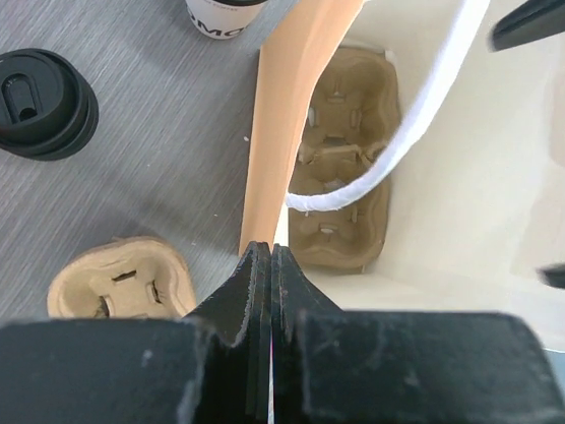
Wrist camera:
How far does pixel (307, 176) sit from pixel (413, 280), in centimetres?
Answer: 14.1 centimetres.
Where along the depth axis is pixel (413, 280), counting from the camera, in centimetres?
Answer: 30.5 centimetres.
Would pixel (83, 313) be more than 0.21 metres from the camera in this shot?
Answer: Yep.
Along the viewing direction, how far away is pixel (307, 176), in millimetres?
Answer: 388 millimetres.
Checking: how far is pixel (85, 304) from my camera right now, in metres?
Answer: 0.324 metres.
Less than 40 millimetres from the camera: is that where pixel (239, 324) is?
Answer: Nope.
